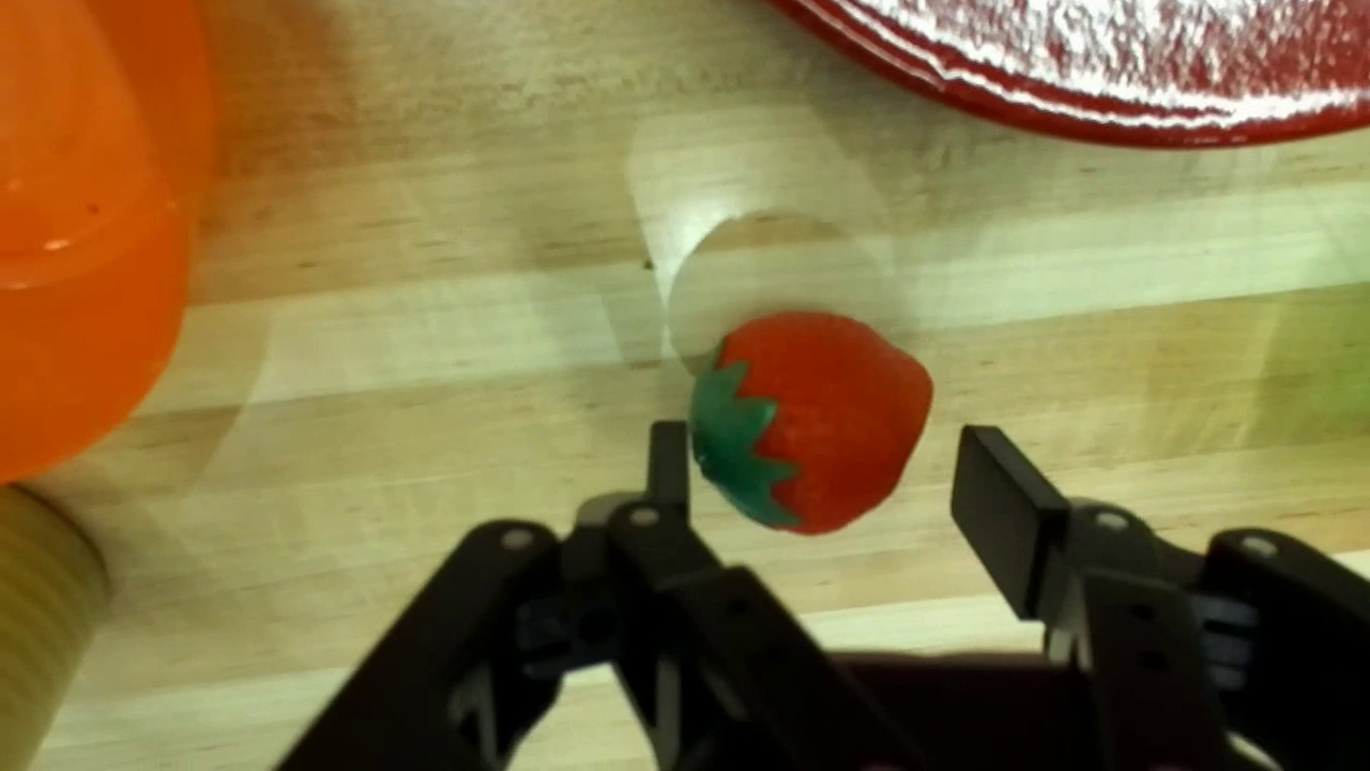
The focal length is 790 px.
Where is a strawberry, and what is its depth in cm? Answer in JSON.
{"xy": [813, 422], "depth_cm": 14.5}
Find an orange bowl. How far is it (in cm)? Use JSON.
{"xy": [96, 368], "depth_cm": 12.9}
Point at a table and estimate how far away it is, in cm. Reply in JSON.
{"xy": [428, 449], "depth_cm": 18.7}
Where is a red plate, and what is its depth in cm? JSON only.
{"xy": [1125, 63], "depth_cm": 12.0}
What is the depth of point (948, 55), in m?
0.11
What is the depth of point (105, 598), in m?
0.20
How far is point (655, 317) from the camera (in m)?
0.17
